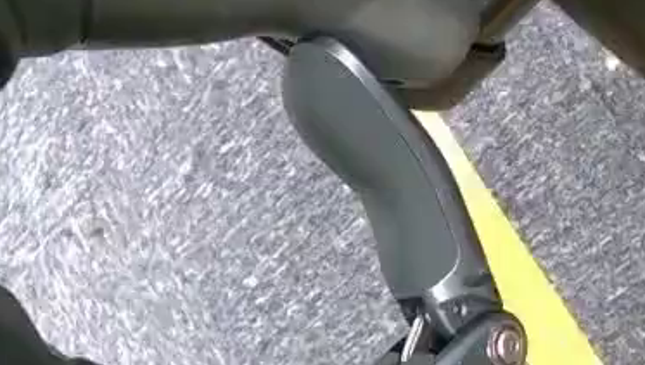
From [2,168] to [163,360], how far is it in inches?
14.43

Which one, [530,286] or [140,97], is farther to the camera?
[140,97]

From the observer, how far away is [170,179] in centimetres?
94.1

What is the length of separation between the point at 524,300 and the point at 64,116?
0.654 meters

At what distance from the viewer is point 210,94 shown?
903 mm

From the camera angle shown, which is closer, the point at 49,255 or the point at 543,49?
the point at 543,49

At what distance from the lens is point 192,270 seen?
0.925m

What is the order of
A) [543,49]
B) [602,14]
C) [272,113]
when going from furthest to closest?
[272,113] > [543,49] > [602,14]

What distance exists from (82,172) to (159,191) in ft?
0.441

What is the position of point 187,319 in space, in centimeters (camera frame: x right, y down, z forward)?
(-15.6, 16.4, 93.2)

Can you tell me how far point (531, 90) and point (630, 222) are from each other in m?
0.151

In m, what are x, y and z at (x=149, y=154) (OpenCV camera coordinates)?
(-0.199, -0.031, 0.959)

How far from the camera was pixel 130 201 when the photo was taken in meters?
0.981

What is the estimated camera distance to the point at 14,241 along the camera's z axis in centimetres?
110.9

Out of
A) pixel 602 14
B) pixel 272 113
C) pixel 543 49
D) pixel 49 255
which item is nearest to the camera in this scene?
pixel 602 14

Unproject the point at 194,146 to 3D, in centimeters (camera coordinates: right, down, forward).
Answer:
(-14.1, -4.0, 91.8)

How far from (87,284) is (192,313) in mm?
179

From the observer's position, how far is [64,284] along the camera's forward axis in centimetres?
105.5

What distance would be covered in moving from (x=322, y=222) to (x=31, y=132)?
0.469 metres

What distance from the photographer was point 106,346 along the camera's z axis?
39.92 inches

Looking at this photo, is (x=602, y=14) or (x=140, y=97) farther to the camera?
(x=140, y=97)

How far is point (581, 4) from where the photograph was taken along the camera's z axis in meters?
0.138

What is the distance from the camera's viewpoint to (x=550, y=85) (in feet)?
2.173
